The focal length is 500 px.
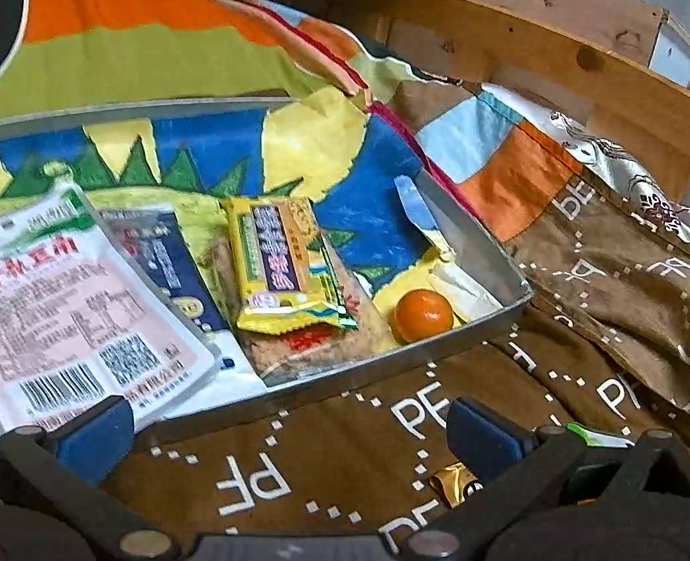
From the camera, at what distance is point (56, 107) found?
0.319m

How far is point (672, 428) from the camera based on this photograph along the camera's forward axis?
232mm

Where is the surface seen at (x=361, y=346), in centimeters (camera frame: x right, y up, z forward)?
(0.8, -3.2, 23.5)

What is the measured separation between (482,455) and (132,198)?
0.910ft

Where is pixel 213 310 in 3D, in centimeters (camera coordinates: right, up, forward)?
(-6.2, -1.4, 22.5)

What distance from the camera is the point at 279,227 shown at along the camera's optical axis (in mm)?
270

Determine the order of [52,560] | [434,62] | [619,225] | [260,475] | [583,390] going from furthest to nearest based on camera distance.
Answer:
[434,62], [619,225], [583,390], [260,475], [52,560]

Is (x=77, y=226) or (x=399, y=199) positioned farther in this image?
(x=399, y=199)

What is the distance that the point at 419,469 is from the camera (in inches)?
8.32

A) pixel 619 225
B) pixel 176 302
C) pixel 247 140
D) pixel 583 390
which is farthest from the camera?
pixel 247 140

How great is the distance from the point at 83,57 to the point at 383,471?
376mm

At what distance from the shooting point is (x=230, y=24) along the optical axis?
1.364 ft

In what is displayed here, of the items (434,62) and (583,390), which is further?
(434,62)

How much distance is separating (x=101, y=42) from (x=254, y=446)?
34.7 centimetres

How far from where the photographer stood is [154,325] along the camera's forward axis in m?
0.198

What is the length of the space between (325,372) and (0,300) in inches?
5.96

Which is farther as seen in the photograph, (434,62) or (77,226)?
(434,62)

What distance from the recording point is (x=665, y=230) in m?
0.295

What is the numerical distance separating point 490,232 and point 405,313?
11.8 cm

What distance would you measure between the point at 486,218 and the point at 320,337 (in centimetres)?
20.4

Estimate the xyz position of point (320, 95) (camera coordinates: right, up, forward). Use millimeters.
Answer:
(-18, 156, 395)

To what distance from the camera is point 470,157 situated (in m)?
0.404

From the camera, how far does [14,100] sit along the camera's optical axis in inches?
11.86
